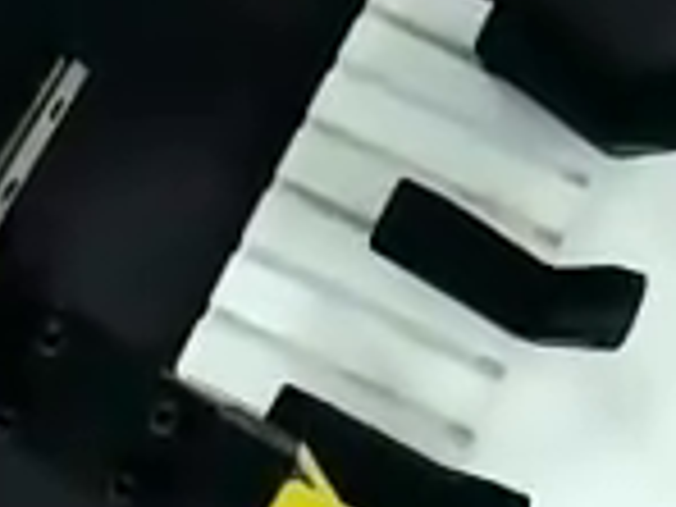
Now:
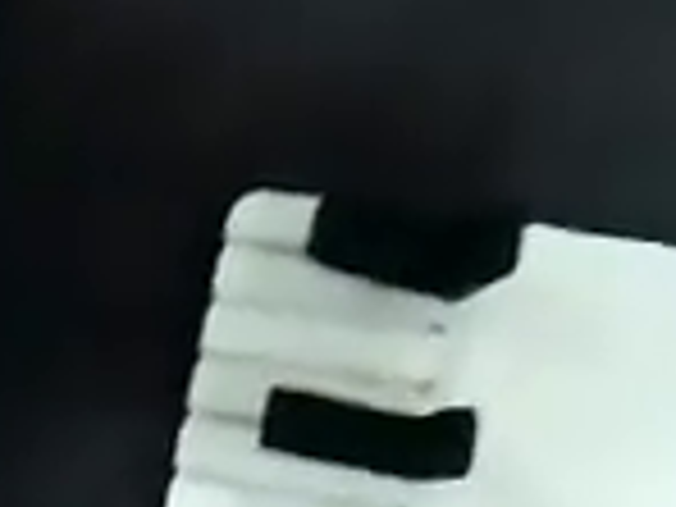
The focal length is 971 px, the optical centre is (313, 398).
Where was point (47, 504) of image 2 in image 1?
[60, 250]
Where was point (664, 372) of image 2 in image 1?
out of view
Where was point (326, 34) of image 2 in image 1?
out of view
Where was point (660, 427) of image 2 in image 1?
out of view
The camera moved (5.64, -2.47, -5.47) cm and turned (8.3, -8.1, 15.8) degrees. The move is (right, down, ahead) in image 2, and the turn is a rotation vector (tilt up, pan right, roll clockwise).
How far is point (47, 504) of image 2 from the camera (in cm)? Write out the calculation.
In image 1: (60, 250)
Lens distortion: too large to triangulate
Depth by eye ≈ 33.2 cm
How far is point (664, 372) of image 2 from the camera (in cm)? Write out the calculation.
In image 1: out of view, so can't triangulate
Depth by eye ≈ 29.0 cm
